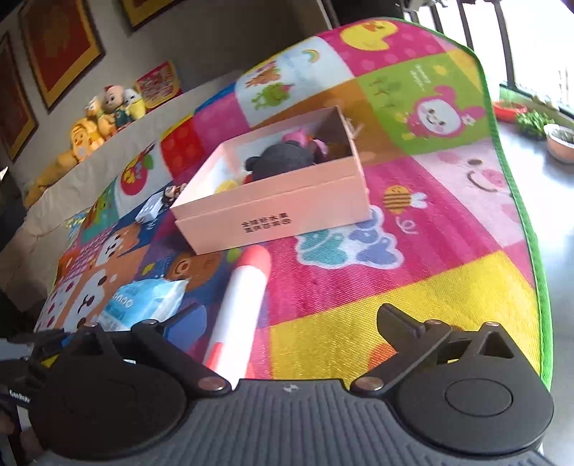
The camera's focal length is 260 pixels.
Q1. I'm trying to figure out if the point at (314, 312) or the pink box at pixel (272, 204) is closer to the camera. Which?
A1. The point at (314, 312) sits closer.

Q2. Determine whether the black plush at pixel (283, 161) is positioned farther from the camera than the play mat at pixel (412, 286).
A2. yep

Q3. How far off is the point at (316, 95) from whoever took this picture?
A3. I'd estimate 40.2 centimeters.

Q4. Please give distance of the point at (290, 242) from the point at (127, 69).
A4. About 151.2 centimeters, straight-line.

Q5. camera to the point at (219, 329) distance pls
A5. That's 17.1 centimeters.

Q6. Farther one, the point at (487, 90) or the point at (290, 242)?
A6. The point at (487, 90) is further away.

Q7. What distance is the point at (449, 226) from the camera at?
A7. That's 21.2 centimeters.

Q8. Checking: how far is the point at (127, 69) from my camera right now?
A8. I'd say 104.0 centimeters.

